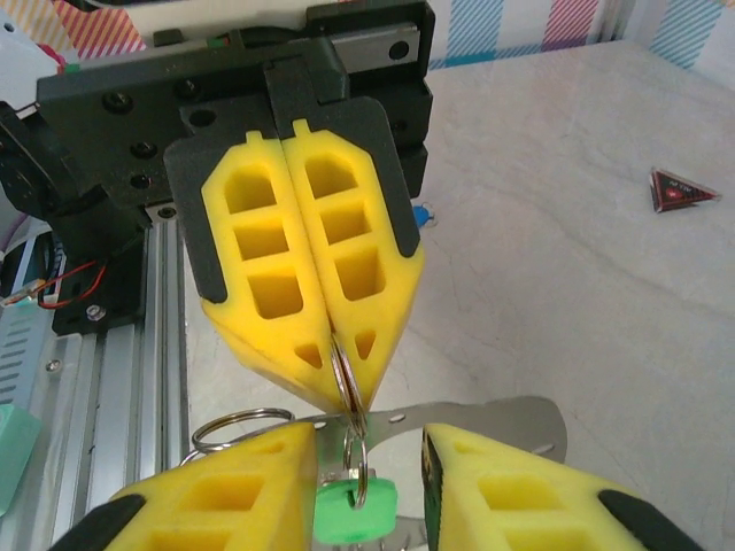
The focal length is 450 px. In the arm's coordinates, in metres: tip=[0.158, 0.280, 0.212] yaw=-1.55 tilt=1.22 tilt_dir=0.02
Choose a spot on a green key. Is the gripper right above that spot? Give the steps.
Green key: pixel (340, 525)
Going straight down, the gripper lands at: (369, 485)
Error right in the picture ≈ -0.006 m
Error up in the picture ≈ -0.008 m
Picture right, in the arm's axes = (cos(yaw), sin(yaw)) = (cos(-1.55), sin(-1.55)) = (0.021, -1.000)
Picture up, in the arm's axes = (-sin(yaw), cos(yaw)) = (1.000, 0.021)
Move = error right * picture right + error up * picture up = -0.006 * (0.021, -1.000) + (-0.008) * (1.000, 0.021) = (-0.008, 0.006) m
Target = tip + move = (0.158, 0.280) + (-0.008, 0.006) = (0.150, 0.286) m
Distance to move = sqrt((-0.008)^2 + 0.006^2) = 0.010 m
Lined up (within 0.02 m)? 0.010 < 0.02, so yes
